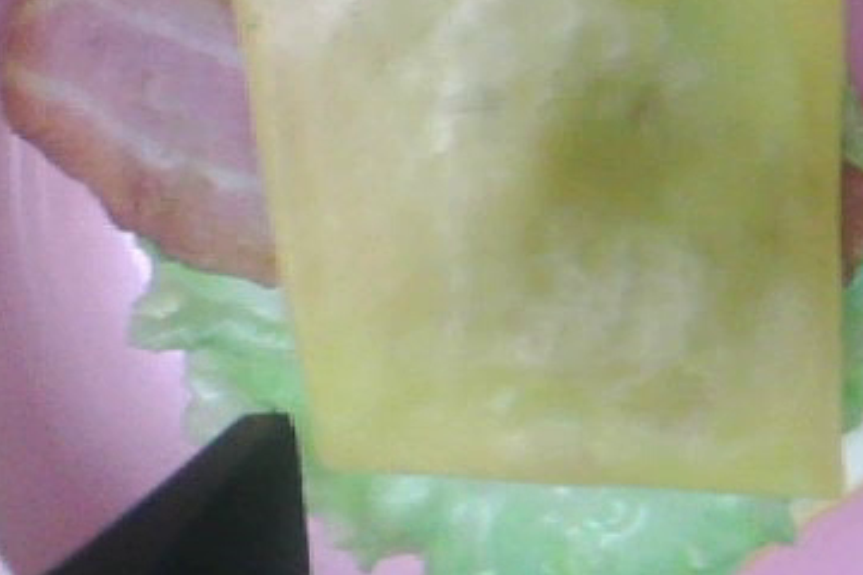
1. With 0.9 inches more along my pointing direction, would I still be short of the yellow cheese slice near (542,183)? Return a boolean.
True
